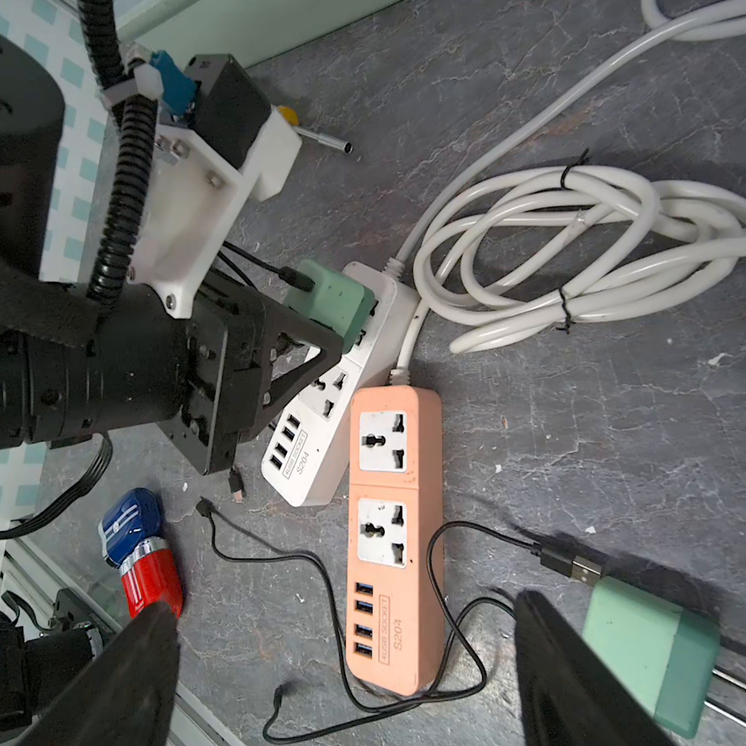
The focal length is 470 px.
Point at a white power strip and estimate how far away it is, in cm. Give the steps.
Position in the image: (305, 461)
Endpoints: (286, 500), (386, 276)
Span in the image = √((386 - 286)² + (500 - 276)²) = 245 px
True span ≈ 15.9 cm
Distance from the camera = focal length × true span / span in the image = 470 × 15.9 / 245 = 30.5 cm
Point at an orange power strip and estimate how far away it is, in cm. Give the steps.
Position in the image: (394, 616)
Endpoints: (349, 540), (430, 540)
Span in the image = 430 - 349 = 81 px
True span ≈ 5.0 cm
Distance from the camera = focal length × true span / span in the image = 470 × 5.0 / 81 = 29.0 cm
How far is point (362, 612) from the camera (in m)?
0.277
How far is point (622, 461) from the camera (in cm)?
23.4
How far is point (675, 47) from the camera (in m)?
0.243
